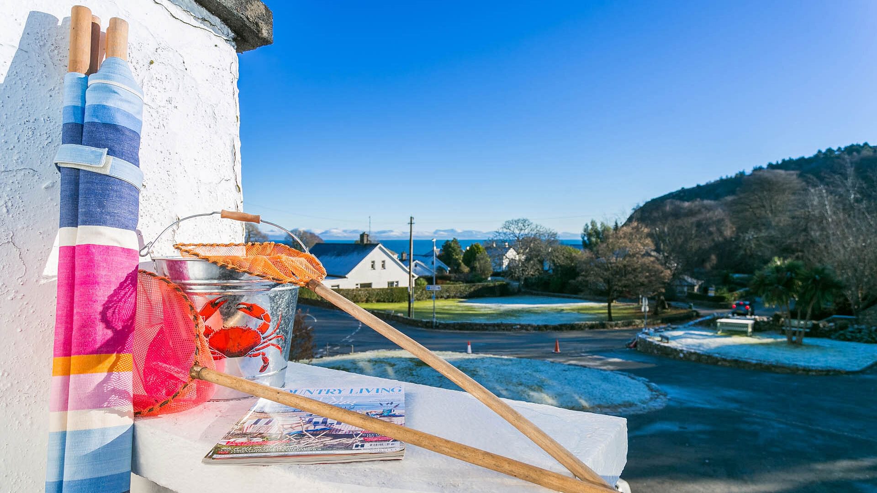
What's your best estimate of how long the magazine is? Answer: 28.4 centimetres
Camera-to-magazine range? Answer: 78.4 centimetres
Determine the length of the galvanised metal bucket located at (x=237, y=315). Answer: 31.4 centimetres
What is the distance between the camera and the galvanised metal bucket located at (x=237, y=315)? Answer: 88.3 centimetres
